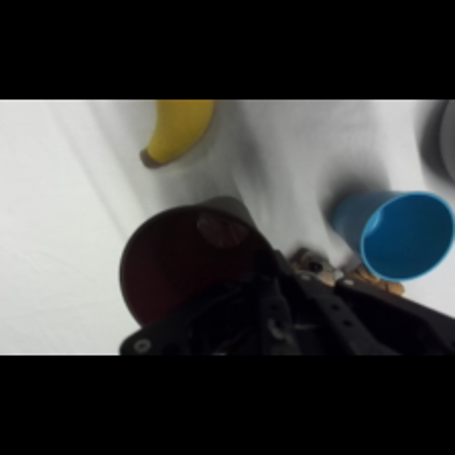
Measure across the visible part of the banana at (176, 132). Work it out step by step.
Actual size ≈ 4.1 cm
Edge pixels: (156, 126), (198, 139)
Apparent size = √((198 - 156)² + (139 - 126)²) = 44 px
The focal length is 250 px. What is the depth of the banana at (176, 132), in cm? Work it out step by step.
Distance from the camera = focal length · actual size / apparent size = 250 · 4.1 / 44 = 23.3 cm
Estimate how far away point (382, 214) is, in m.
0.277
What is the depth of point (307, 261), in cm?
27.1
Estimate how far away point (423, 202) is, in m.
0.215
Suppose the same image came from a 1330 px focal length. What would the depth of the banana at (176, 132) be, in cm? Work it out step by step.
Distance from the camera = focal length · actual size / apparent size = 1330 · 4.1 / 44 = 123.9 cm
